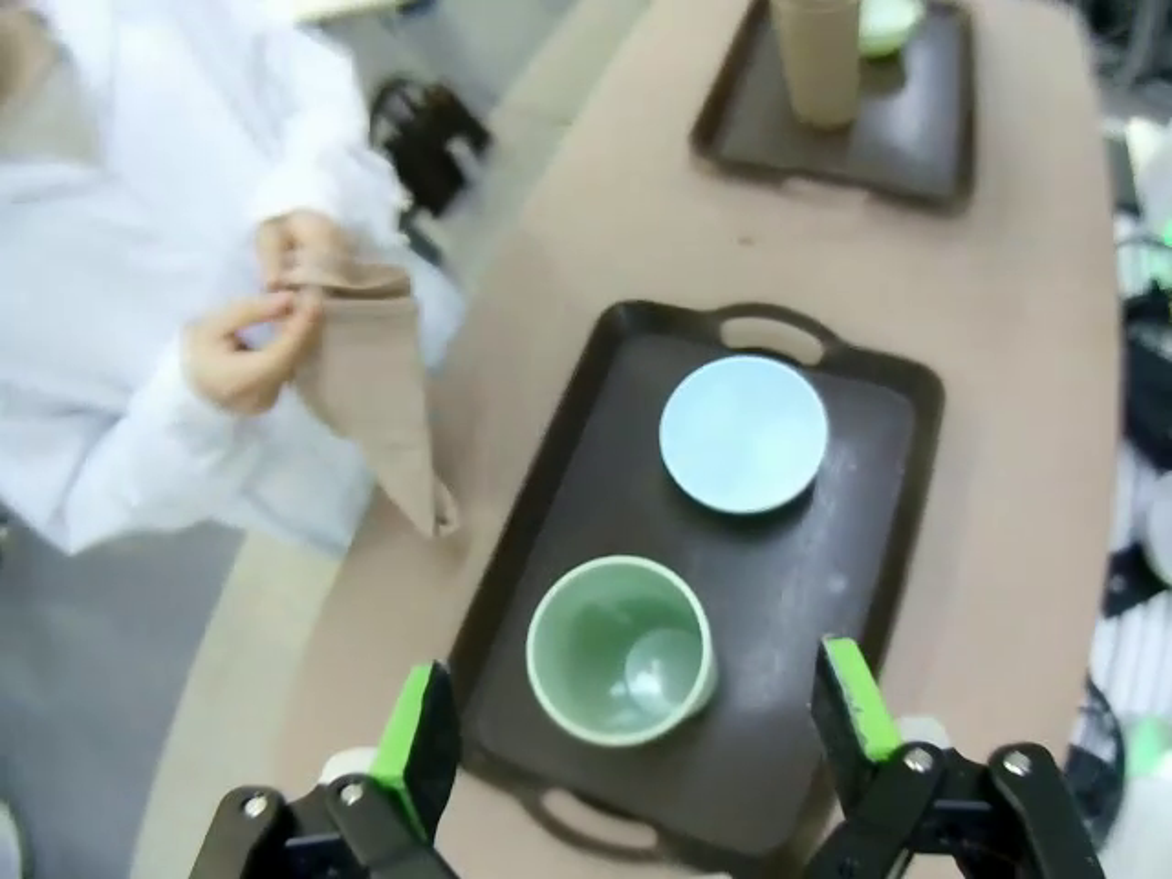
the green cup depth from viewpoint = 431mm.
the light blue bowl seen at [742, 425] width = 115mm.
3D dist the beige cloth seen at [363, 379] to the light blue bowl seen at [742, 425] = 264mm.
